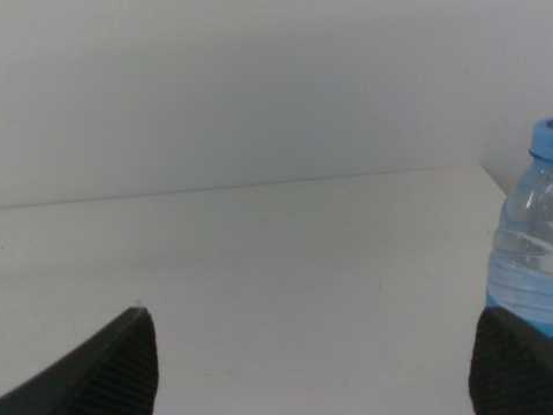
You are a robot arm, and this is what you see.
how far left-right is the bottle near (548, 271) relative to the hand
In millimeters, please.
right 129 millimeters

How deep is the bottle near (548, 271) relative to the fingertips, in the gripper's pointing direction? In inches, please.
5.6 inches

